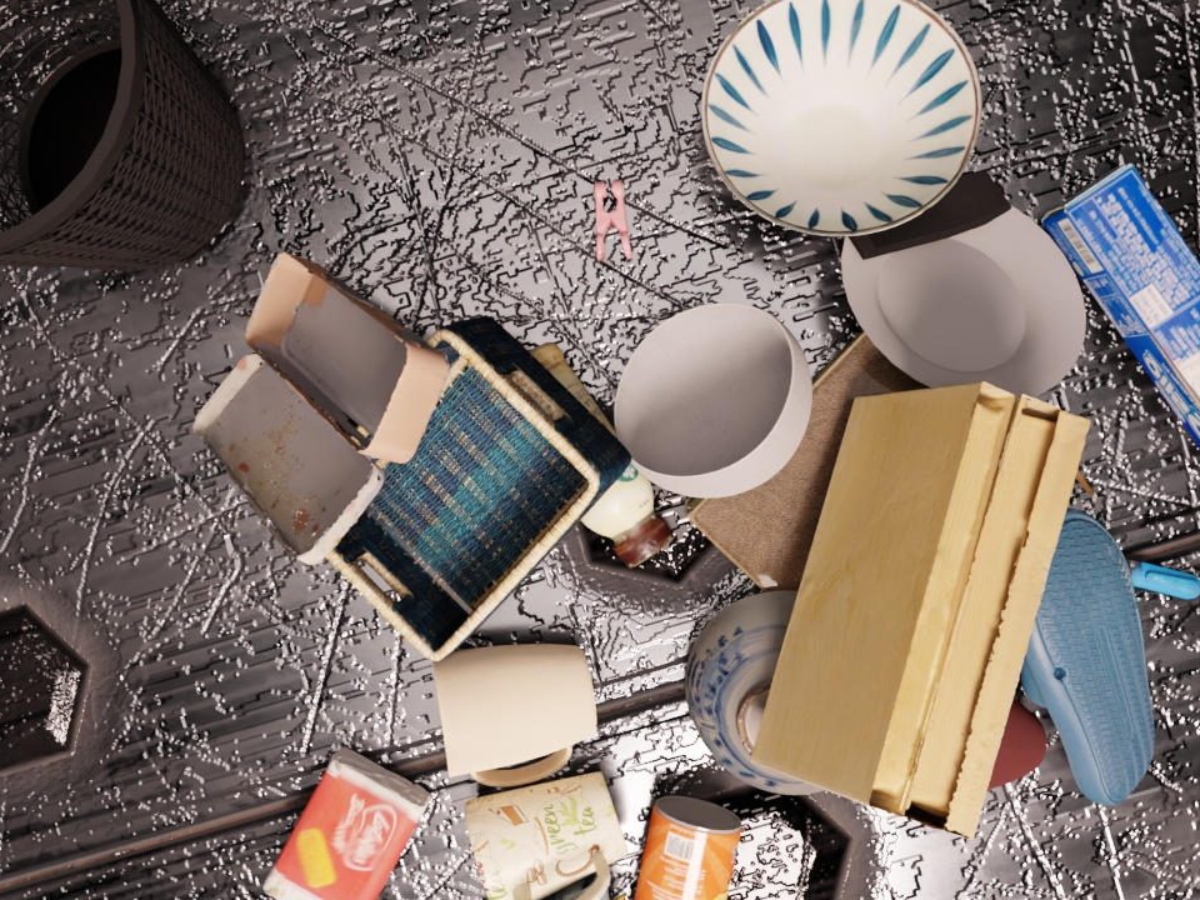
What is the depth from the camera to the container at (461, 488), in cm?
76.0
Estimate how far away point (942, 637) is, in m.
0.627
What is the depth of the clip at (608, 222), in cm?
80.7
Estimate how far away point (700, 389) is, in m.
0.737
